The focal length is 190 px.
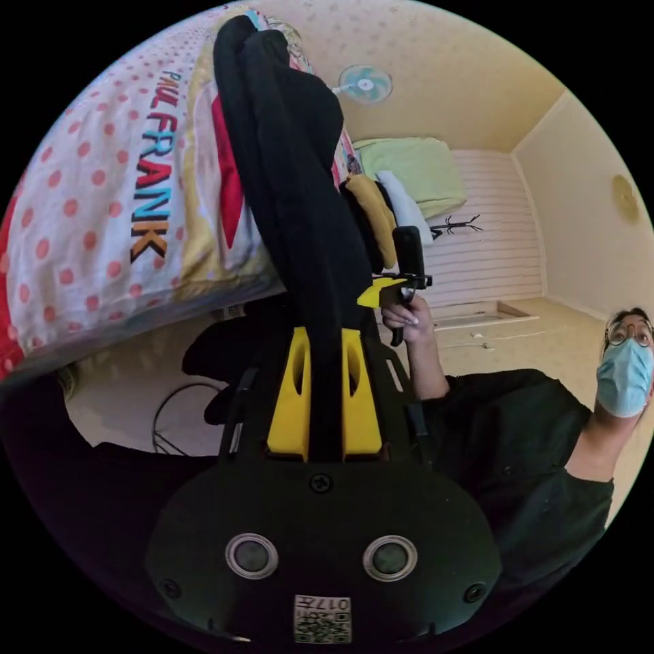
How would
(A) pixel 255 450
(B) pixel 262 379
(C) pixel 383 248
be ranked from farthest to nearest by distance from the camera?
(C) pixel 383 248 → (B) pixel 262 379 → (A) pixel 255 450

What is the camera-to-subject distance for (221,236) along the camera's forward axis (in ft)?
0.473

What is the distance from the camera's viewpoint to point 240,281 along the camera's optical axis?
0.203 m

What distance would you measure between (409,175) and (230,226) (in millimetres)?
2517

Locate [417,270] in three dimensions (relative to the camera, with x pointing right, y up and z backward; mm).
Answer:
(148, 107, -292)

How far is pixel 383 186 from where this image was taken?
0.736m

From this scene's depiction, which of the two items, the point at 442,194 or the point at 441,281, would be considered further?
the point at 441,281

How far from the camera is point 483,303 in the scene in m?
2.178

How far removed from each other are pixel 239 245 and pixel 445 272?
2.775 metres

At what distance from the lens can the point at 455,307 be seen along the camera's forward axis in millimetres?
2378

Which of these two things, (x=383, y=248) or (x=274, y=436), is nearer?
(x=274, y=436)

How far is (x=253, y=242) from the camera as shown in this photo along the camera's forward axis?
0.582ft

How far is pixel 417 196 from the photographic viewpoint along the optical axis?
1.756 metres

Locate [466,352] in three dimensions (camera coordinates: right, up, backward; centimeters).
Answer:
(107.5, -13.8, -127.6)

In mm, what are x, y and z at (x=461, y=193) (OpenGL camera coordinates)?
(1562, 1666, -1577)

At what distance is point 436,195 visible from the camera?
1684 mm

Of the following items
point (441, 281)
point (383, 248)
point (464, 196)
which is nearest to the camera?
point (383, 248)

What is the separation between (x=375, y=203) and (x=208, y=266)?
23.79 inches

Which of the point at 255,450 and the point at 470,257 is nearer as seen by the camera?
the point at 255,450

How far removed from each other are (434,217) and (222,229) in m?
2.721

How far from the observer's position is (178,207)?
0.317 ft

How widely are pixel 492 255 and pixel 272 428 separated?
308.2cm

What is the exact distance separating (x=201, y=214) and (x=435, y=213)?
2.650 meters
